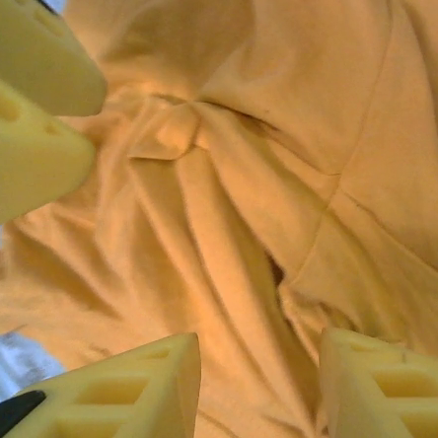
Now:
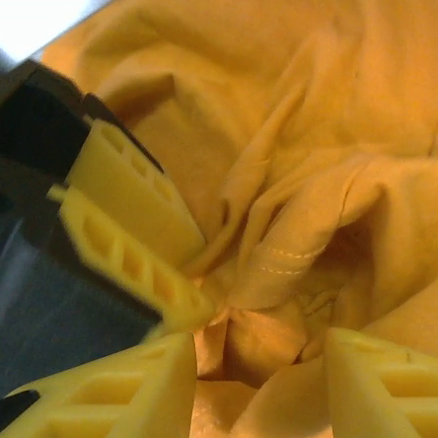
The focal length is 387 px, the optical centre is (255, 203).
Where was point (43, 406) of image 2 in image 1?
on the gripper
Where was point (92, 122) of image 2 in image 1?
moved
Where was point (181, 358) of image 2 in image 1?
on the gripper
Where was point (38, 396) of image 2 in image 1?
on the gripper
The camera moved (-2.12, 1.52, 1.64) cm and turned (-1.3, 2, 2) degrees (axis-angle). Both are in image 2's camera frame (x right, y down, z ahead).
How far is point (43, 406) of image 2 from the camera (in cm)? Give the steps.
Match in image 1: it moves with the camera, so can't triangulate
Depth ≈ 6.0 cm
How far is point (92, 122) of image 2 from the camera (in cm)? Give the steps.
Match in image 1: it moved, so can't triangulate
Depth ≈ 11.9 cm
